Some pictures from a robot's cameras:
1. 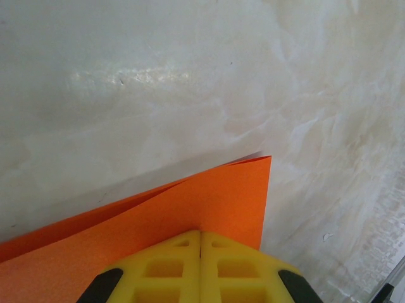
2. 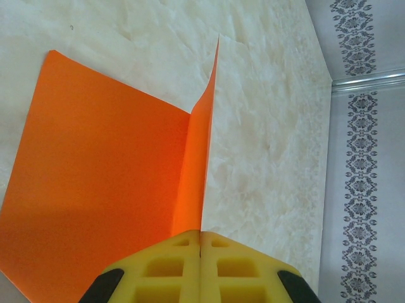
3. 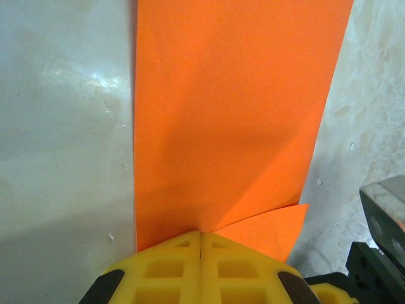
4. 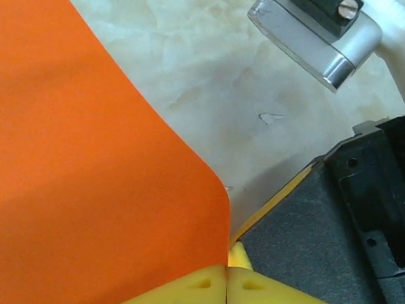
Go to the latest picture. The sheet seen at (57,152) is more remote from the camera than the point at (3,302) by 2.3 centimeters.
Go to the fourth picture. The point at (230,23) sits 20.2 centimeters from the camera.
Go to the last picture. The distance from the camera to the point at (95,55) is 16.0 centimeters.
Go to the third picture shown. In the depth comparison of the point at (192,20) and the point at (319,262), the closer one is the point at (192,20).
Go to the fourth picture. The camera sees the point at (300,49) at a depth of 11.5 centimeters.
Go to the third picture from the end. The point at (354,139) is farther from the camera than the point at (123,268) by 61.5 centimeters.
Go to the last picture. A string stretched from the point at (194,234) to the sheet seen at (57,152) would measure 6.4 centimeters.
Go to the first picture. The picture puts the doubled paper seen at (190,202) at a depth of 8.5 centimeters.
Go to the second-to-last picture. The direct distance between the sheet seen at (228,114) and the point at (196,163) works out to 2.0 centimeters.
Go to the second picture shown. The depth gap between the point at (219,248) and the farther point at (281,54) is 30.2 centimeters.
